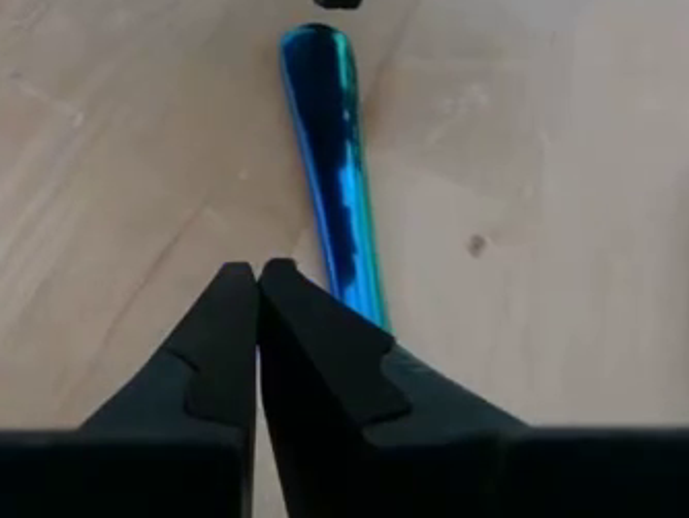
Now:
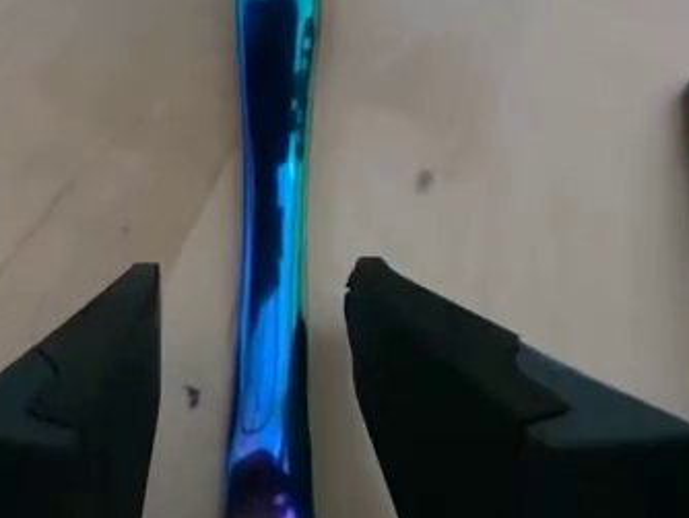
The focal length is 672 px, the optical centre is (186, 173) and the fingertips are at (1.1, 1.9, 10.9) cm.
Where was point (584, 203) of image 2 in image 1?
[619, 270]
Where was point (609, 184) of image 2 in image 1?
[642, 252]
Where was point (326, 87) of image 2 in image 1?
[387, 155]
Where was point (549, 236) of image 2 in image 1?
[586, 300]
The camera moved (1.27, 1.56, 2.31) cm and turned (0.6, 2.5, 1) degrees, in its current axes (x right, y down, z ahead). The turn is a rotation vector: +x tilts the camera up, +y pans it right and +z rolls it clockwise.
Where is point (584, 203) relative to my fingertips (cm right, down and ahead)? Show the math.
In image 1: (619, 270)
Lens distortion: small
Corrected for the turn = (619, 270) rotated by (-0.6, -2.5, -1) degrees = (581, 267)
Shift in y = 267 - 203 = 64 px
Pixels from centre = 267 - 173 = 94 px
Depth = (focal length * move down - pixels from centre * move ahead) / shift = (672 * 1.56 - 94 * 2.31) / 64 = (1048.32 - 217.14) / 64 = 831.18 / 64 = 13.0 cm
Right of the camera = (x - centre x) * depth / focal length = (584 - 186) * 13.0 / 672 = 7.7 cm
Down from the camera = (y - centre y) * depth / focal length = (203 - 173) * 13.0 / 672 = 0.6 cm
From the fingertips = (right, down, depth) - fingertips = (7.7, 0.6, 13.0) - (1.1, 1.9, 10.9) = (6.6, -1.3, 2.1) cm
Between the fingers? no
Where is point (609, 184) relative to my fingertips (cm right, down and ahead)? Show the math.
In image 1: (642, 252)
Lens distortion: small
Corrected for the turn = (642, 252) rotated by (-0.6, -2.5, -1) degrees = (602, 249)
Shift in y = 249 - 184 = 65 px
Pixels from centre = 249 - 173 = 76 px
Depth = (focal length * move down - pixels from centre * move ahead) / shift = (672 * 1.56 - 76 * 2.31) / 65 = (1048.32 - 175.56) / 65 = 872.76 / 65 = 13.4 cm
Right of the camera = (x - centre x) * depth / focal length = (609 - 186) * 13.4 / 672 = 8.4 cm
Down from the camera = (y - centre y) * depth / focal length = (184 - 173) * 13.4 / 672 = 0.2 cm
From the fingertips = (right, down, depth) - fingertips = (8.4, 0.2, 13.4) - (1.1, 1.9, 10.9) = (7.3, -1.7, 2.5) cm
Between the fingers? no
